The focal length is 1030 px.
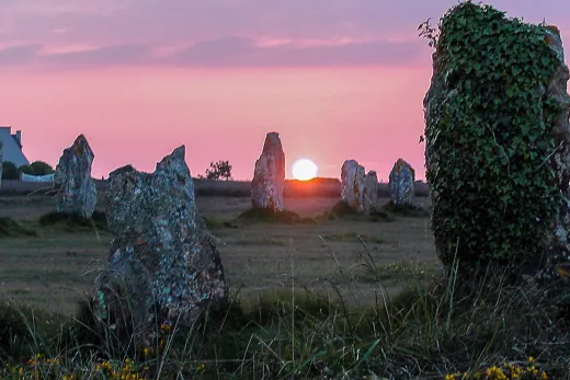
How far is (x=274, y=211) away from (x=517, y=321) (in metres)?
26.3

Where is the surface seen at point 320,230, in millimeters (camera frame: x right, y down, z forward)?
(1033, 1177, 29850)

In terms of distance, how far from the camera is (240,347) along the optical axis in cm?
858

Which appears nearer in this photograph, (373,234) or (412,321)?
(412,321)

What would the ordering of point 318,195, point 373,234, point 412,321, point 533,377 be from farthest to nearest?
1. point 318,195
2. point 373,234
3. point 412,321
4. point 533,377

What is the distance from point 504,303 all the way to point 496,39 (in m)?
2.61

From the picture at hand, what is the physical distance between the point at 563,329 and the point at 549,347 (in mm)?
1394

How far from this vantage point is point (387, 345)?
24.9 feet

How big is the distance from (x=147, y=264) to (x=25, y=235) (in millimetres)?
18052

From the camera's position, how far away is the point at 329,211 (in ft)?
124

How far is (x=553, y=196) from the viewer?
9.75 m

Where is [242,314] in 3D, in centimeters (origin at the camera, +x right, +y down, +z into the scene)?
(-39, 117, 958)

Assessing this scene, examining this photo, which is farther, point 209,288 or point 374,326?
point 209,288

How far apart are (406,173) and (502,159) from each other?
31.6m

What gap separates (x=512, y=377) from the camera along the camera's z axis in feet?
22.9

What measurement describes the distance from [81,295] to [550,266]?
573cm

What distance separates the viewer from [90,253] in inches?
832

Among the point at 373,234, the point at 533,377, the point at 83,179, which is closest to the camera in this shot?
the point at 533,377

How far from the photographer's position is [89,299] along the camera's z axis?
9178mm

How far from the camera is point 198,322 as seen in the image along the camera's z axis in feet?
30.0

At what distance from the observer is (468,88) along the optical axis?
968cm

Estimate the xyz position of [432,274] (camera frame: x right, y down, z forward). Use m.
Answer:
(1.50, 0.86, 10.51)

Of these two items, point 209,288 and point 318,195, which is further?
point 318,195
